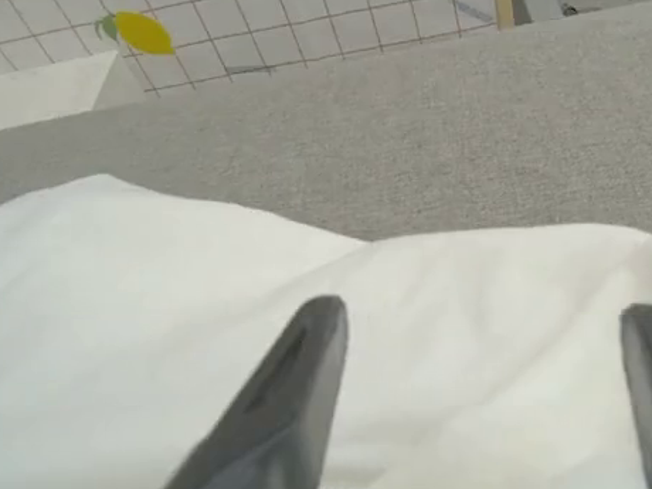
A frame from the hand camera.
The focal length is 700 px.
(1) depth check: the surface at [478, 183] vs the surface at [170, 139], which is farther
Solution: surface at [170, 139]
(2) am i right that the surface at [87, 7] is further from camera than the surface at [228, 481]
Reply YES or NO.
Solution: YES
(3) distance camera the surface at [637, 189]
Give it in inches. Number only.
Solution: 8.7
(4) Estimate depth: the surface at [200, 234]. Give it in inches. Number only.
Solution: 10.2
